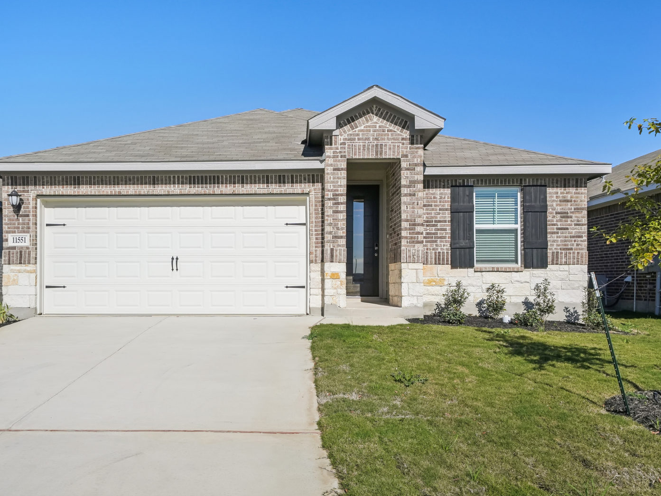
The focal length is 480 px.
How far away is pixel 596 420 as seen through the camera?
4.70 metres

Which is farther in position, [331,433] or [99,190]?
[99,190]

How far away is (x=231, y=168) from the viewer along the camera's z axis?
996 cm

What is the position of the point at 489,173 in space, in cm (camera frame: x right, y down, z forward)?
(345, -161, 1039)

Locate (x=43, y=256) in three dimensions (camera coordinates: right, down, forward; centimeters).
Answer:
(-607, 17, 1020)

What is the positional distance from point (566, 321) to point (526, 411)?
6146 mm

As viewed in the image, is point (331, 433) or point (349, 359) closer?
point (331, 433)

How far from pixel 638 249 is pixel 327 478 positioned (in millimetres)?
3788

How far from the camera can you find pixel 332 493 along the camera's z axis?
3.50 meters

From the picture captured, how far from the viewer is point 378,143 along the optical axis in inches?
395

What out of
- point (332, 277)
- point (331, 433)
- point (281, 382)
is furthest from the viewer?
point (332, 277)

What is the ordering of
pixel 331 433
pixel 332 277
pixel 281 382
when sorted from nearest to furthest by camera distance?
pixel 331 433 → pixel 281 382 → pixel 332 277

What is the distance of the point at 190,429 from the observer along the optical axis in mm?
4637

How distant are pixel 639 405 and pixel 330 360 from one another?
11.7 feet

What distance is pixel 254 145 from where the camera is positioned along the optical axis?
1086 cm

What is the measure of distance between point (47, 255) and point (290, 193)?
17.4 feet

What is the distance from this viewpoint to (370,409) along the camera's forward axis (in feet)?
16.3

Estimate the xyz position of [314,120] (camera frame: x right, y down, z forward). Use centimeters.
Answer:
(-32, -262, 979)

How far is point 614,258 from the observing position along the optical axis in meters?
13.9

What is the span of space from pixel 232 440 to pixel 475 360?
381 centimetres

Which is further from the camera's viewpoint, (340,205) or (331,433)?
(340,205)

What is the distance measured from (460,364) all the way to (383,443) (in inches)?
109

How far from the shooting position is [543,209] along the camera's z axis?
10.5 metres
